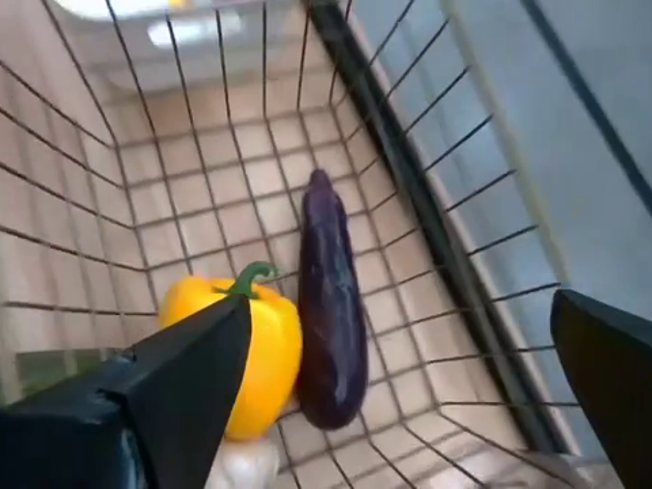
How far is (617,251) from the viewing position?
1.20 m

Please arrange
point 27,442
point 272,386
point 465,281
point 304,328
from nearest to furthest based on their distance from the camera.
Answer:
point 27,442 < point 272,386 < point 304,328 < point 465,281

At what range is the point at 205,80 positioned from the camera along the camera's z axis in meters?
0.32

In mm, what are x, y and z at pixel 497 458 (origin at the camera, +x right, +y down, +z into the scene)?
(117, 145, 291)

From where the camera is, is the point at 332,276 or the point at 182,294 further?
the point at 332,276

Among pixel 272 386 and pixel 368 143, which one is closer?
pixel 272 386

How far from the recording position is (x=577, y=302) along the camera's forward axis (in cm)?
9.3

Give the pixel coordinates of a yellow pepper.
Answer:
(253, 353)

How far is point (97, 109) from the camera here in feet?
1.01

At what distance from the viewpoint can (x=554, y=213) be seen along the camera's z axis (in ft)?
3.90

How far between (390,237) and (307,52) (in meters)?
0.16

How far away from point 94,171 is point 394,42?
24.7 centimetres

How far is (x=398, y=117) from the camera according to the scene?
1.088ft

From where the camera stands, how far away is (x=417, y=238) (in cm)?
32.4

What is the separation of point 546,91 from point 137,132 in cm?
134.2

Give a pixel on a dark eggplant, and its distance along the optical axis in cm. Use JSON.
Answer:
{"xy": [328, 306], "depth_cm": 25.7}

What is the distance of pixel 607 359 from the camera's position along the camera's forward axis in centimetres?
8.1

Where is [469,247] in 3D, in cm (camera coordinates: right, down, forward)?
(10.5, 0.3, 31.7)

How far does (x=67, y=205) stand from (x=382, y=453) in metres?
0.25
